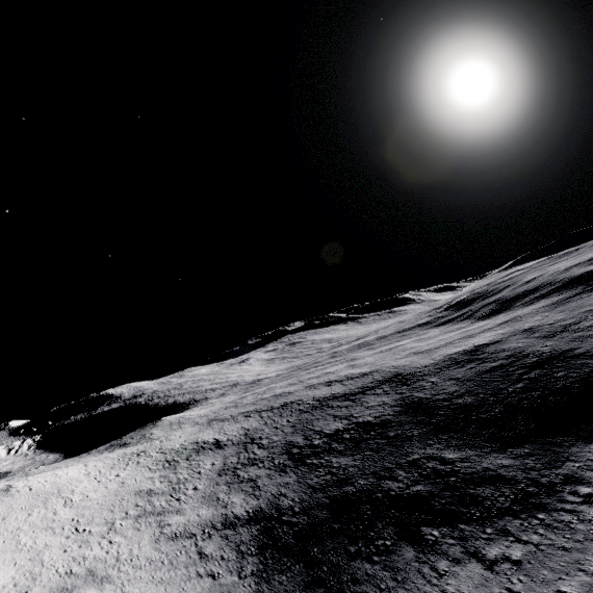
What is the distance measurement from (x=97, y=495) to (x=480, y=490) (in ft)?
186

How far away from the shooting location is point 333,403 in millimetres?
74551

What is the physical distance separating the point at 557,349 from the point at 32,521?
269 ft

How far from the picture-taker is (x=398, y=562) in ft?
93.3

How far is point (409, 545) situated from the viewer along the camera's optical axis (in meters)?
29.6

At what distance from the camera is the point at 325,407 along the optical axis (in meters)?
73.6

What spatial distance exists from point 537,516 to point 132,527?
46980 millimetres

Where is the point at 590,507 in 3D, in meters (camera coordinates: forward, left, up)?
(25.10, -22.18, -16.01)

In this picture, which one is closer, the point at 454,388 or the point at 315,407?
the point at 454,388

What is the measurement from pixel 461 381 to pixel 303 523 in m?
35.9

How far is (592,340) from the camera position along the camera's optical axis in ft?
162

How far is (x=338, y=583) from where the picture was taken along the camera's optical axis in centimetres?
2919

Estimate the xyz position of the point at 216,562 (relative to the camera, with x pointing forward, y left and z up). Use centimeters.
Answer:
(3629, 877, -2943)

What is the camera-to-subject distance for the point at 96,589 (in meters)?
34.1

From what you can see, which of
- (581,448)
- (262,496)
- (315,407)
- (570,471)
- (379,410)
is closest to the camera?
(570,471)

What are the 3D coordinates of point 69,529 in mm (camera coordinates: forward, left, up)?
(44936, 31050, -31952)

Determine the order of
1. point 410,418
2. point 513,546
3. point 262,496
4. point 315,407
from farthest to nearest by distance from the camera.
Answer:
1. point 315,407
2. point 410,418
3. point 262,496
4. point 513,546

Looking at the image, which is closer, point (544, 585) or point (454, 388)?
point (544, 585)

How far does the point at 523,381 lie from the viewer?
47830mm

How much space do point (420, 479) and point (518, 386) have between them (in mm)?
21138

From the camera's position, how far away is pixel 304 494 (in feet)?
144

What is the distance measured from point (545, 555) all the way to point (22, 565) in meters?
52.7

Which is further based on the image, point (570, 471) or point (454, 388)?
point (454, 388)
